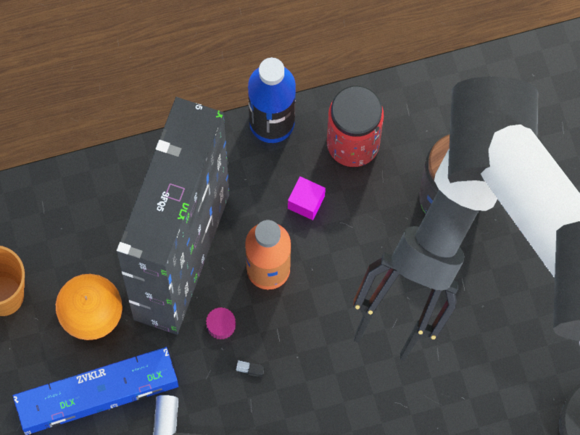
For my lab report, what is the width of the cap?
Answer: around 0.03 metres
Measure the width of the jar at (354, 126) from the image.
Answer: around 0.07 metres
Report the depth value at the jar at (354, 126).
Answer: around 2.69 metres
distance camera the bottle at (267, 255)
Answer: around 2.65 metres
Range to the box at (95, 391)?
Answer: around 2.69 metres
